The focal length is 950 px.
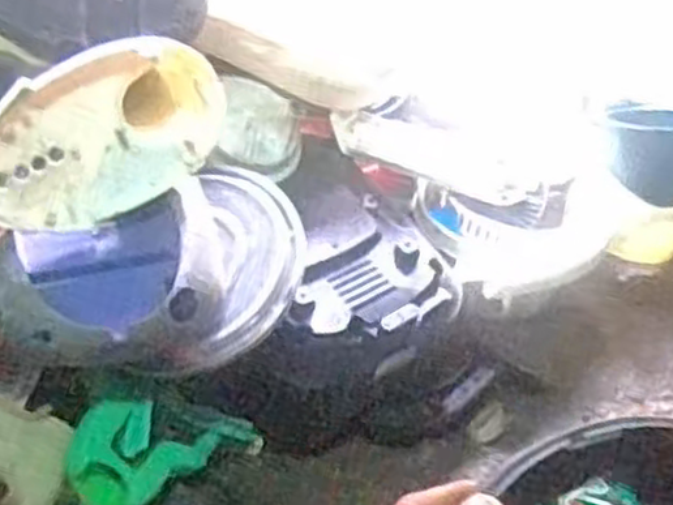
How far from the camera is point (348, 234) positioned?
1.01 metres

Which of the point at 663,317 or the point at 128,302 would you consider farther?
the point at 663,317

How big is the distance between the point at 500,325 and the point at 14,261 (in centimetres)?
63.2

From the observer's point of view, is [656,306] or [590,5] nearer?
[656,306]

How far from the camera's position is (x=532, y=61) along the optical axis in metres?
1.67

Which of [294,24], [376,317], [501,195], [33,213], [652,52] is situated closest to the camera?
[33,213]

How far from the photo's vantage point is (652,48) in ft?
5.63

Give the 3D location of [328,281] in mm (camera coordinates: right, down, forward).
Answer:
(-9, 29, 974)

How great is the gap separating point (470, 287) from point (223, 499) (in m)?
0.39

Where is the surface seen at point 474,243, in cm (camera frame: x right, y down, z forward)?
(17.5, -1.2, 121.2)

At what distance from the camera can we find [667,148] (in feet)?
3.99

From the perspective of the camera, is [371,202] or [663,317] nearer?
[371,202]

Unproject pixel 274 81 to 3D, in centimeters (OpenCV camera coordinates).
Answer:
(-6.8, -18.6, 102.7)

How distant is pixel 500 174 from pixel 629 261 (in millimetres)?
235

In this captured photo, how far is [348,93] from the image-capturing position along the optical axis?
3.720 feet

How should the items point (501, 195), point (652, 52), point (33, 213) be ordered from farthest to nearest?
point (652, 52) > point (501, 195) > point (33, 213)

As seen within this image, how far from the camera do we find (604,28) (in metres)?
1.74

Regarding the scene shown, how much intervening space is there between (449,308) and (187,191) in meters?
0.32

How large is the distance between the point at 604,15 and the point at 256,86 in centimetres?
97.7

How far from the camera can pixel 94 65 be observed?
2.721 feet

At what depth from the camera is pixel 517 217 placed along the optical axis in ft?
3.92

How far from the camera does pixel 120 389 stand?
2.963 feet

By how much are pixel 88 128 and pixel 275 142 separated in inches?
9.96
